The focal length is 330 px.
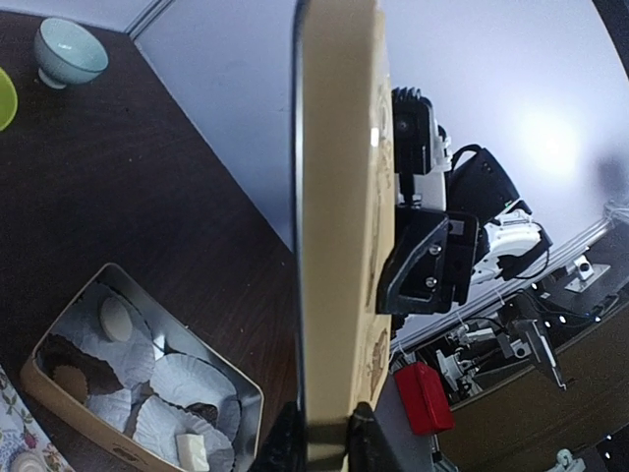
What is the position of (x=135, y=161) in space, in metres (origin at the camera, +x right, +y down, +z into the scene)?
(-0.252, -0.112, 0.386)

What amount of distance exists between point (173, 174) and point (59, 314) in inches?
11.77

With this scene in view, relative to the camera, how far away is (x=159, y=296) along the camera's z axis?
12.43 inches

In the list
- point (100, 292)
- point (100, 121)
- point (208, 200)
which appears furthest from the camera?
point (208, 200)

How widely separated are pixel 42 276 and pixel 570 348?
336.0 cm

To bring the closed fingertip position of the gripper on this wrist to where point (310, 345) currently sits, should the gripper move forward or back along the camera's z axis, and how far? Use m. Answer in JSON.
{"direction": "back", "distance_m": 0.027}

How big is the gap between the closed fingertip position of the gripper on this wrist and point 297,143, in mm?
81

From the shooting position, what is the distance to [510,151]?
0.62 m

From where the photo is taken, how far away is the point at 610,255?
61.7 cm

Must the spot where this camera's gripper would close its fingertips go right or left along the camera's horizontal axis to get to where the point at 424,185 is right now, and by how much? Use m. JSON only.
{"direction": "right", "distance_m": 0.066}

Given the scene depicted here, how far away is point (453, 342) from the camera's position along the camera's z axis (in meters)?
1.31

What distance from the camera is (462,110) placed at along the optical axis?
60.0 centimetres

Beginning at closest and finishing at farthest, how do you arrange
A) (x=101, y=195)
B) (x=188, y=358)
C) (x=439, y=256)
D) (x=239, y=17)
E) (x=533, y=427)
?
(x=439, y=256) → (x=188, y=358) → (x=101, y=195) → (x=239, y=17) → (x=533, y=427)

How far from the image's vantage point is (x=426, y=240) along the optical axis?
7.09 inches

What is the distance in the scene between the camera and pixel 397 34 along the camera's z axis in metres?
0.55

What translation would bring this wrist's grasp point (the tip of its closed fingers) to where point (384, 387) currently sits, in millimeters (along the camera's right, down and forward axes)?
(139, 271, 606)

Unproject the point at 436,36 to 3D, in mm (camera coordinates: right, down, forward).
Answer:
(227, -416, 545)

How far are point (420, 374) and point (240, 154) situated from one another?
66.3 centimetres

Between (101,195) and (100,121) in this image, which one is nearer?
(101,195)

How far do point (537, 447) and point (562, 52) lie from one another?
2.73 m

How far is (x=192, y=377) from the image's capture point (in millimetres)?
283

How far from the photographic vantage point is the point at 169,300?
1.069ft

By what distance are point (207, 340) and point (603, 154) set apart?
909mm

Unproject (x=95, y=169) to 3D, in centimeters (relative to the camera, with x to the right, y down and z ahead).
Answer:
(-26.1, -8.7, 31.3)

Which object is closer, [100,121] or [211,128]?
[100,121]

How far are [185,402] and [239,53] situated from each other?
639mm

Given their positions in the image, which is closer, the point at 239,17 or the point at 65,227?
the point at 65,227
